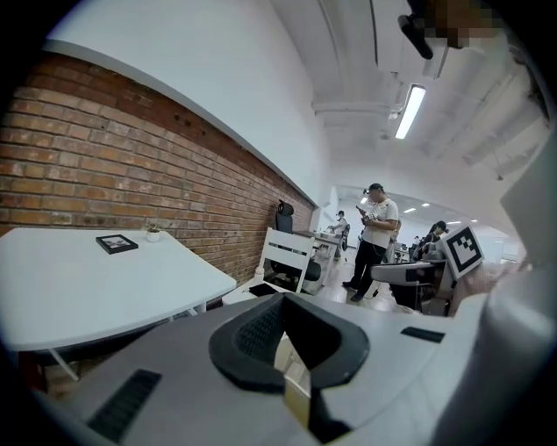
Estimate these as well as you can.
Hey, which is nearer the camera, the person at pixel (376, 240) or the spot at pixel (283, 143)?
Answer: spot at pixel (283, 143)
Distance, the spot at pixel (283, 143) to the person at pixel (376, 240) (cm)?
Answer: 164.8
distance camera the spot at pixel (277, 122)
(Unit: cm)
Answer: 105.4
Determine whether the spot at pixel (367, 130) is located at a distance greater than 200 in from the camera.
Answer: Nope
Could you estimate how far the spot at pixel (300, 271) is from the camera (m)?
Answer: 1.300
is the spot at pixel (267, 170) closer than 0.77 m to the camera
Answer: Nope
